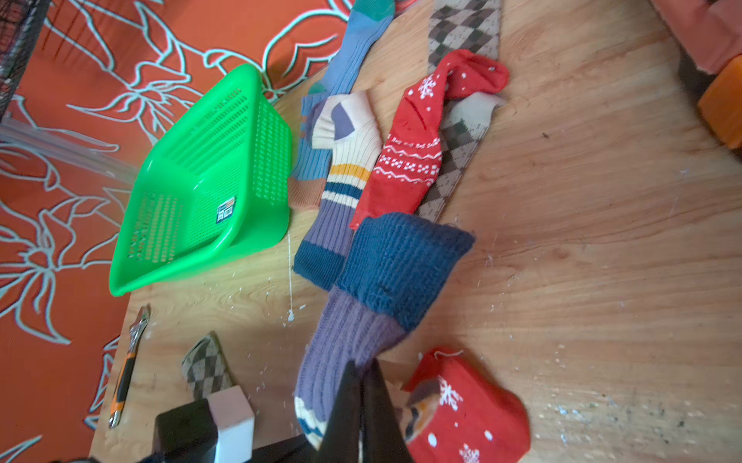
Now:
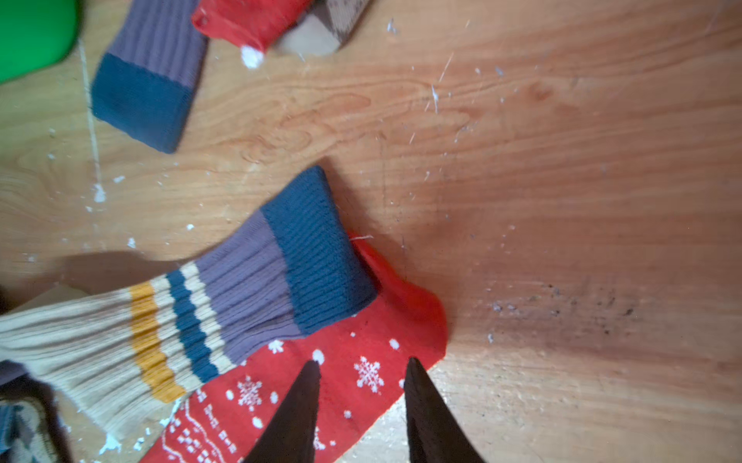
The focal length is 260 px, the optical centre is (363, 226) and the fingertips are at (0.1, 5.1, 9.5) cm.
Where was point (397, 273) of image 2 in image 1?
[481, 378]
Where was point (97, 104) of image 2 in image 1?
[296, 265]
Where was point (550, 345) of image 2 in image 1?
[617, 449]
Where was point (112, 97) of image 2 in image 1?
[304, 261]
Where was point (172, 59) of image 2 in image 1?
[336, 241]
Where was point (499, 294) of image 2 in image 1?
[562, 399]
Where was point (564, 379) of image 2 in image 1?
out of view
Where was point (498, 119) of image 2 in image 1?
[535, 271]
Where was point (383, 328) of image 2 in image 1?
[479, 421]
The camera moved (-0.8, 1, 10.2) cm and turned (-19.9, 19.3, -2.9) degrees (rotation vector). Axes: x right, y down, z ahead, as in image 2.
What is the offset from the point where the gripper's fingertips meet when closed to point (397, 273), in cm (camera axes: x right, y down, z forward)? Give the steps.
Match in image 1: (481, 378)
Lens distortion: small
Without the rotation = (481, 378) rotated by (19.9, -19.3, 2.9) degrees = (374, 269)
Shift in x = 374 − 397 = -23 px
Pixels from centre = 374 − 363 = 11 px
Depth = (focal length × move right − pixels from centre × move ahead) / shift = (260 × (-0.8) − 11 × 10.2) / (-23) = (-208 − 112.2) / (-23) = -320.2 / (-23) = 13.9 cm
Right of the camera ≈ 1.8 cm
Down from the camera ≈ 2.3 cm
From the fingertips = (right, down, depth) − fingertips = (1.8, 2.3, 13.9) − (0.1, 5.1, 9.5) = (1.7, -2.8, 4.4) cm
If I closed now, would that point be between the fingertips? no
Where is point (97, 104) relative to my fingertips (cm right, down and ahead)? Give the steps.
Match in image 1: (296, 265)
Lens distortion: small
Without the rotation = (296, 265) rotated by (19.9, -19.3, 2.9) degrees = (187, 165)
Shift in x = 187 − 97 = 90 px
Pixels from centre = 187 − 363 = -176 px
Depth = (focal length × move right − pixels from centre × move ahead) / shift = (260 × (-0.8) − (-176) × 10.2) / 90 = (-208 − (-1795.2)) / 90 = 1587.2 / 90 = 17.6 cm
Right of the camera ≈ -18.0 cm
Down from the camera ≈ -7.8 cm
From the fingertips = (right, down, depth) − fingertips = (-18.0, -7.8, 17.6) − (0.1, 5.1, 9.5) = (-18.1, -12.9, 8.1) cm
If I closed now, would that point be between the fingertips? no
